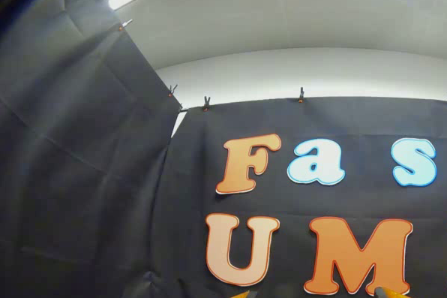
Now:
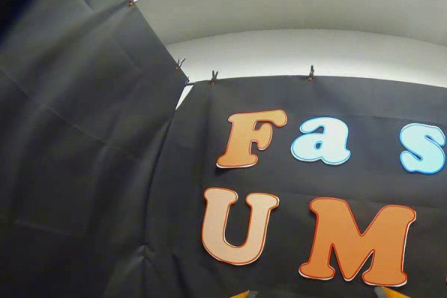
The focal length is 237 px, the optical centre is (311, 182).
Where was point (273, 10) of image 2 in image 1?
[259, 31]
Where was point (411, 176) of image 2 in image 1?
[405, 190]
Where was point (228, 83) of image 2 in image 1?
[221, 109]
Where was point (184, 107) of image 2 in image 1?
[179, 135]
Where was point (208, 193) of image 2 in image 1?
[209, 219]
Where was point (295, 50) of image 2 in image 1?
[284, 71]
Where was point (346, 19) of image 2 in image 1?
[331, 36]
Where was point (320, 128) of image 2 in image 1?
[314, 150]
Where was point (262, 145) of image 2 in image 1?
[258, 170]
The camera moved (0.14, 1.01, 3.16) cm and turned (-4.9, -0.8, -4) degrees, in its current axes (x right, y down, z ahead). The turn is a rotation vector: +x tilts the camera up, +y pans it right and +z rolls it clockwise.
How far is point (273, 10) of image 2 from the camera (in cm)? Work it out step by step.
Same point in image 1: (259, 31)
Lens distortion: too large to triangulate
Depth ≈ 198.7 cm
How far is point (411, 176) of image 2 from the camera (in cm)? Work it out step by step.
Same point in image 1: (405, 190)
Lens distortion: too large to triangulate
Depth ≈ 73.4 cm
